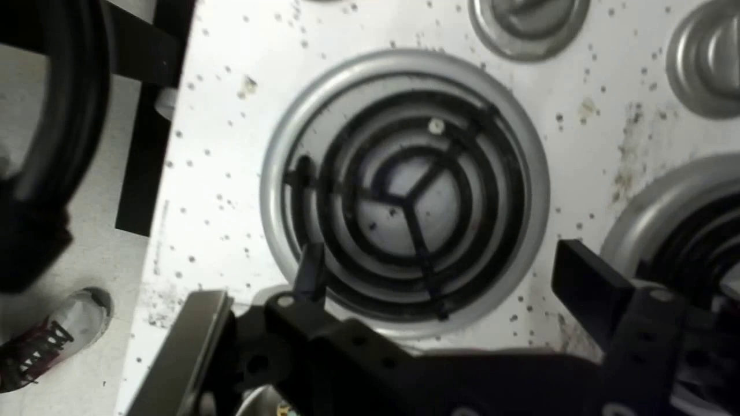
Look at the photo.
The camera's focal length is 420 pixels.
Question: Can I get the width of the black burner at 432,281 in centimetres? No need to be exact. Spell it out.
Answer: ten centimetres

